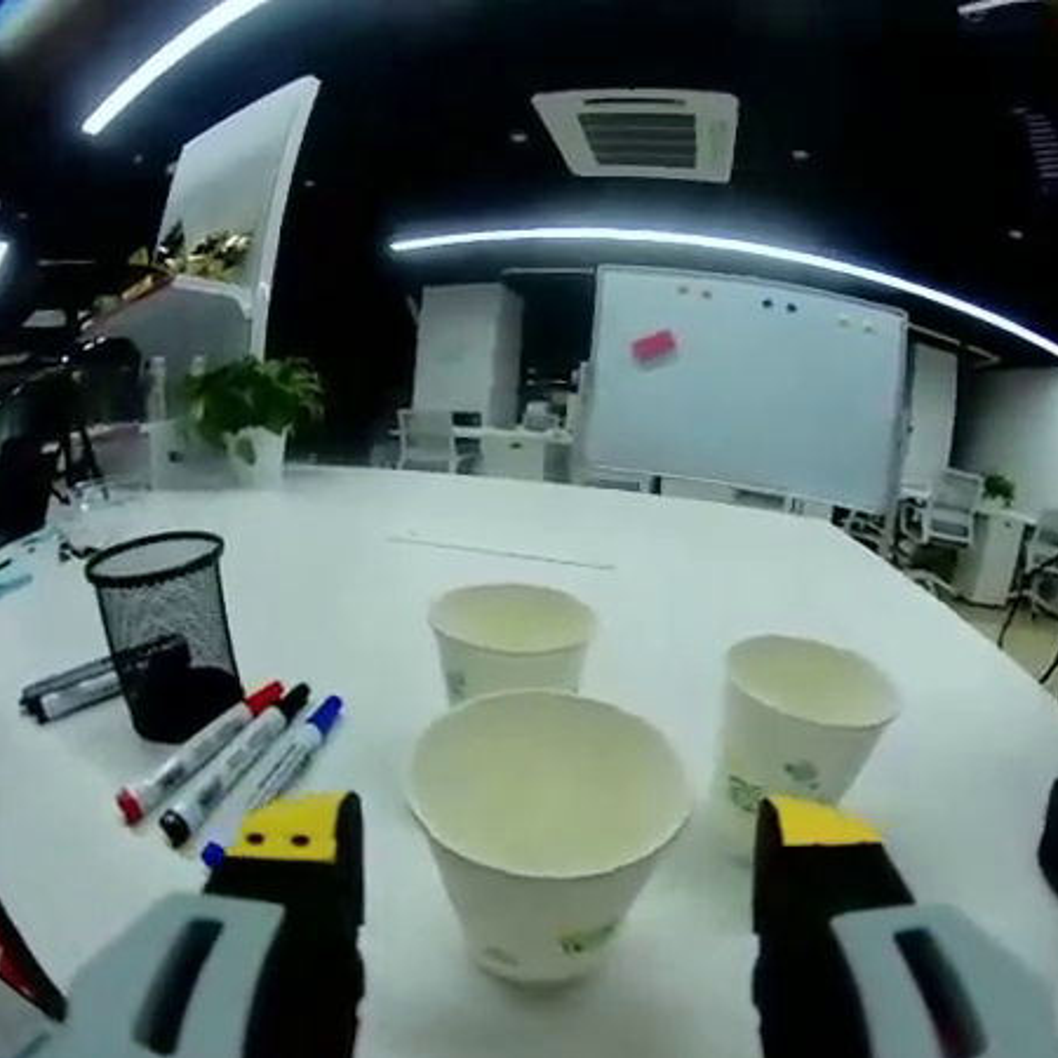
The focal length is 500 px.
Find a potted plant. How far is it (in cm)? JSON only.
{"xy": [248, 400], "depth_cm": 84.8}
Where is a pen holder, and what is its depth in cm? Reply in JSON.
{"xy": [158, 586], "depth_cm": 17.6}
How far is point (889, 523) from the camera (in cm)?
119.7
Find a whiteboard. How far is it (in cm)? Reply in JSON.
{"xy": [739, 382], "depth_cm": 121.3}
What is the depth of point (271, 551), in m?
0.535
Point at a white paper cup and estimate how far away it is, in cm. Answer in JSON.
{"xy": [509, 635], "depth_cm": 23.6}
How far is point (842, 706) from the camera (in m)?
0.186
